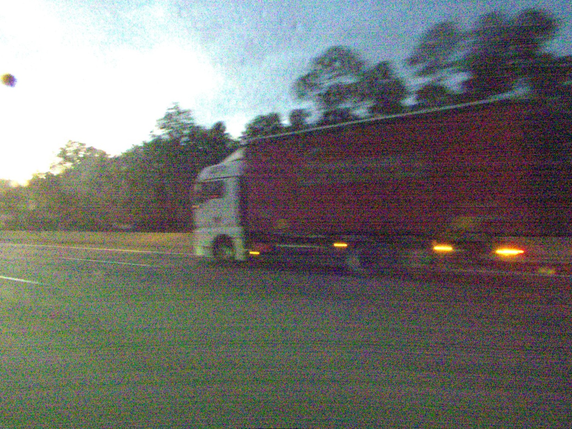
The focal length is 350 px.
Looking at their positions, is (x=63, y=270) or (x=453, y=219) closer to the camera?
(x=453, y=219)

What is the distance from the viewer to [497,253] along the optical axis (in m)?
8.14

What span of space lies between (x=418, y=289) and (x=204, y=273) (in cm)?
573

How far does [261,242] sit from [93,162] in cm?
5919

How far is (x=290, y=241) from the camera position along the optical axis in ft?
36.7

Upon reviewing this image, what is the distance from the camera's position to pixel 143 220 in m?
69.0

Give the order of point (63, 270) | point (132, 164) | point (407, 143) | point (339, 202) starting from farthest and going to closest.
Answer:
point (132, 164) → point (63, 270) → point (339, 202) → point (407, 143)

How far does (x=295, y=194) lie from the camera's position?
10.3 meters

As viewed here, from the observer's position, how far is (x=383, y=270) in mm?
9075

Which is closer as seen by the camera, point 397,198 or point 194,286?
point 194,286

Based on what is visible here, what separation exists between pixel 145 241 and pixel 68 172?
4332cm

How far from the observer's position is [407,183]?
8.76 metres

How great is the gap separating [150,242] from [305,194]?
16.4m

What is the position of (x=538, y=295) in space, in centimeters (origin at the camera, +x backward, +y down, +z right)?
(-717, 155, 505)

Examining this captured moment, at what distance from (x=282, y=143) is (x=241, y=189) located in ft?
6.64

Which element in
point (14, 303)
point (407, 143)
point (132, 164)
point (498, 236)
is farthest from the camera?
point (132, 164)

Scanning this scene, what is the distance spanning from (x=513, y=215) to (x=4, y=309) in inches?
392

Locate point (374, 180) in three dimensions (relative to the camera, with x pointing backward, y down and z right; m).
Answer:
(-9.17, -0.85, 2.27)

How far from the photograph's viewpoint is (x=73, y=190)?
186ft

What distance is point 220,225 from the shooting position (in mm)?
12008

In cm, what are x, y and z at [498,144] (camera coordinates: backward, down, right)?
(-782, -145, 461)

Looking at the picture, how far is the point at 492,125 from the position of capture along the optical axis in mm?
7884

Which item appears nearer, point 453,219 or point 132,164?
point 453,219
